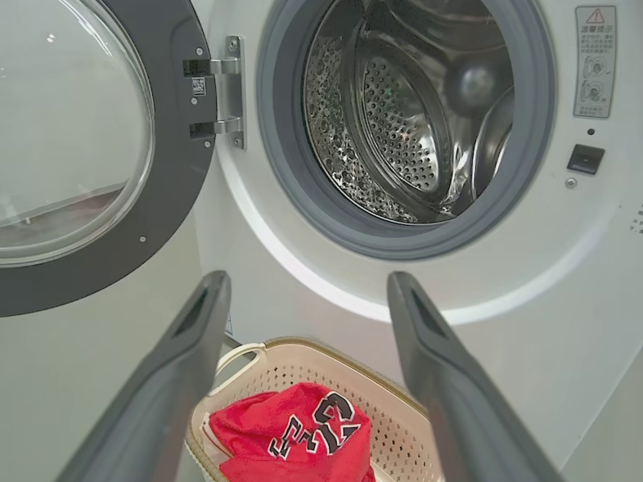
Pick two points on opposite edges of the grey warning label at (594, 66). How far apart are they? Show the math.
True span ≈ 7.7 cm
Edges: (594, 117), (596, 6)
Span in the image = sqrt((596 - 594)^2 + (117 - 6)^2) = 111 px
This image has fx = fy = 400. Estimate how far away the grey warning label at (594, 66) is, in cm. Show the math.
Depth = focal length * true span / span in the image = 400 * 7.7 / 111 = 27.7 cm
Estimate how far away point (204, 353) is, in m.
0.087
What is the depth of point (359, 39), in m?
0.749
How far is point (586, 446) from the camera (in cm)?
61.0
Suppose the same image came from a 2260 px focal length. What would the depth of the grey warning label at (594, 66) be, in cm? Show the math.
Depth = focal length * true span / span in the image = 2260 * 7.7 / 111 = 156.8 cm
